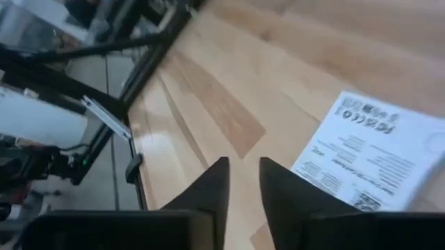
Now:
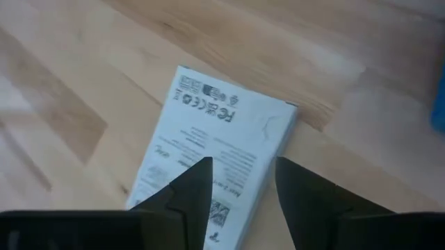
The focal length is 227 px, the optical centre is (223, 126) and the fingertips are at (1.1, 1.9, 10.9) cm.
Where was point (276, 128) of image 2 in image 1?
[440, 143]
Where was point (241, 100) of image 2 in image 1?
[402, 118]
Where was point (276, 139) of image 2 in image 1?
[439, 152]
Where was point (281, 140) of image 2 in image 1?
[444, 153]
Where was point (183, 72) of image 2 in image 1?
[347, 95]
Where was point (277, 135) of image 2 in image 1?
[441, 148]
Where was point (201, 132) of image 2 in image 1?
[359, 140]
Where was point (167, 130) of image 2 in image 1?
[325, 136]
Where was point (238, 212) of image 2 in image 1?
[390, 208]
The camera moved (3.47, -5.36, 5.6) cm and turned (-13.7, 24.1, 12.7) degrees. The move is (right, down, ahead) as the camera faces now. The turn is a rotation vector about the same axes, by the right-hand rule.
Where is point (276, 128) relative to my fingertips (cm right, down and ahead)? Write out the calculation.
In image 1: (440, 143)
Lens distortion: small
Corrected for the turn = (440, 143) rotated by (13.7, -24.1, -12.7) degrees = (301, 61)
Disparity in y = 61 - 128 = -67 px
Pixels from centre = 61 - 126 = -65 px
Depth = (focal length × move down - pixels from centre × move ahead) / disparity = (227 × (-5.36) - (-65) × 5.6) / (-67) = (-1216.72 - (-364)) / (-67) = -852.72 / (-67) = 12.7 cm
Right of the camera = (x - centre x) × depth / focal length = (276 - 223) × 12.7 / 227 = 3.0 cm
Down from the camera = (y - centre y) × depth / focal length = (128 - 126) × 12.7 / 227 = 0.1 cm
Offset = (right, down, depth) - fingertips = (3.0, 0.1, 12.7) - (1.1, 1.9, 10.9) = (1.9, -1.8, 1.8) cm
If I closed now, would that point be between the fingertips? no
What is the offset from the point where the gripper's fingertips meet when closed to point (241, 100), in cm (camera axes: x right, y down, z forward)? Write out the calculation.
In image 1: (402, 118)
Lens distortion: small
Corrected for the turn = (402, 118) rotated by (13.7, -24.1, -12.7) degrees = (275, 44)
Disparity in y = 44 - 100 = -56 px
Pixels from centre = 44 - 126 = -82 px
Depth = (focal length × move down - pixels from centre × move ahead) / disparity = (227 × (-5.36) - (-82) × 5.6) / (-56) = (-1216.72 - (-459.2)) / (-56) = -757.52 / (-56) = 13.5 cm
Right of the camera = (x - centre x) × depth / focal length = (241 - 223) × 13.5 / 227 = 1.1 cm
Down from the camera = (y - centre y) × depth / focal length = (100 - 126) × 13.5 / 227 = -1.5 cm
Offset = (right, down, depth) - fingertips = (1.1, -1.5, 13.5) - (1.1, 1.9, 10.9) = (0.0, -3.4, 2.6) cm
If I closed now, would that point be between the fingertips? no
